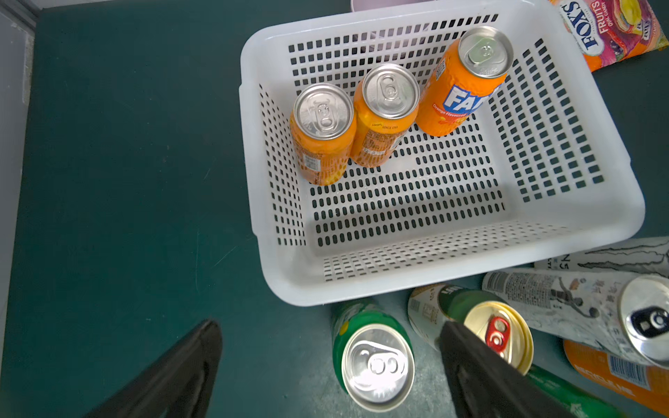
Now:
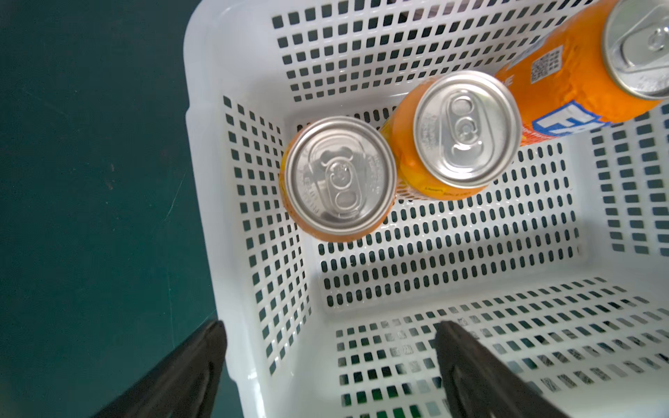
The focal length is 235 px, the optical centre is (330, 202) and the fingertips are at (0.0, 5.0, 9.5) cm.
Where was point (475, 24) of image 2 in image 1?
[407, 56]
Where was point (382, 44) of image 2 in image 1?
[353, 65]
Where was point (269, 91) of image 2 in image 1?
[283, 93]
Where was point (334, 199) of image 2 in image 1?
[320, 121]
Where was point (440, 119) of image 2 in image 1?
[377, 86]
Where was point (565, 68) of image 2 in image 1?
[447, 67]
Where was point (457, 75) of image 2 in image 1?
[384, 66]
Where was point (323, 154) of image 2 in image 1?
[314, 102]
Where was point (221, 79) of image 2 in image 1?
[258, 75]
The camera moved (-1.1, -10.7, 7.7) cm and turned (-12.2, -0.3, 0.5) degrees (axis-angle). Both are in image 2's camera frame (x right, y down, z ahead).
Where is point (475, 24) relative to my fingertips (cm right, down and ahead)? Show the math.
In image 1: (407, 56)
Lens distortion: small
Corrected for the turn = (407, 56) rotated by (12.2, 0.3, -0.5) degrees = (421, -27)
Shift in x = 421 - 475 = -54 px
Pixels from centre = 421 - 330 = 91 px
Depth = (focal length * move right - pixels from centre * move ahead) / shift = (235 * (-1.1) - 91 * 7.7) / (-54) = (-258.5 - 700.7) / (-54) = -959.2 / (-54) = 17.8 cm
Right of the camera ~ 11.0 cm
Down from the camera ~ -12.6 cm
Offset = (right, down, depth) - fingertips = (11.0, -12.6, 17.8) - (0.0, 5.0, 9.5) = (11.0, -17.6, 8.3) cm
Is that point where the fingertips would close? no
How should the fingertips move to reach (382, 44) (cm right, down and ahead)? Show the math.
In image 1: (353, 65)
Lens distortion: small, but non-square pixels can throw off triangulation
Estimated depth ~ 17.6 cm
Right of the camera ~ 3.9 cm
Down from the camera ~ -11.1 cm
Offset = (right, down, depth) - fingertips = (3.9, -11.1, 17.6) - (0.0, 5.0, 9.5) = (3.9, -16.1, 8.1) cm
Is that point where the fingertips would close? no
